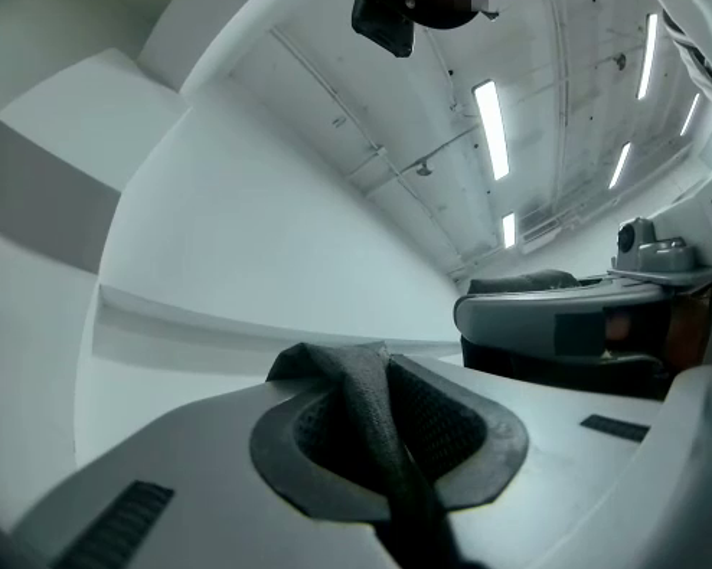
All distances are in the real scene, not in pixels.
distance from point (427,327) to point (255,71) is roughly 8.6 ft
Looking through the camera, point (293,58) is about 3.4 ft away.
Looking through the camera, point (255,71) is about 3.5 ft away.
